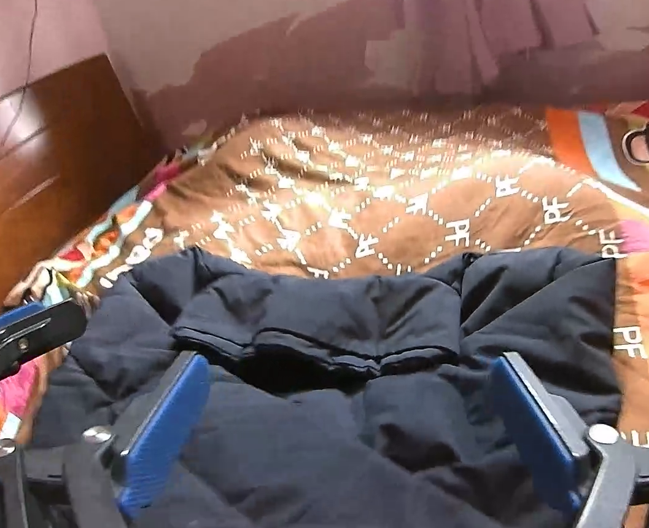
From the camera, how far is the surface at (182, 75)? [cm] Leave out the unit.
107.7

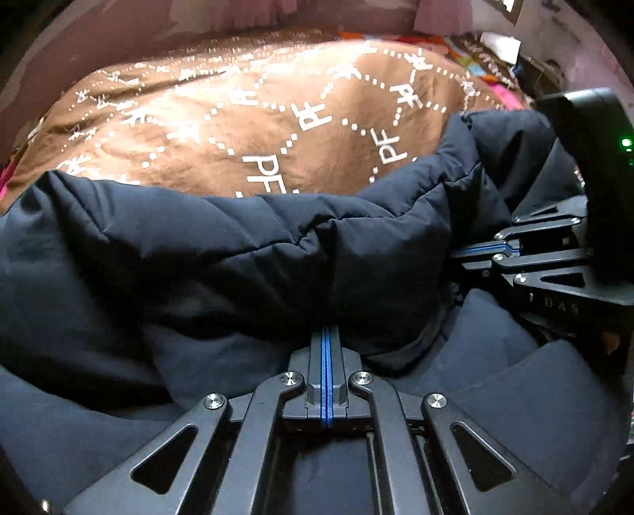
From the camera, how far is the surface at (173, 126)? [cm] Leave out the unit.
14.9

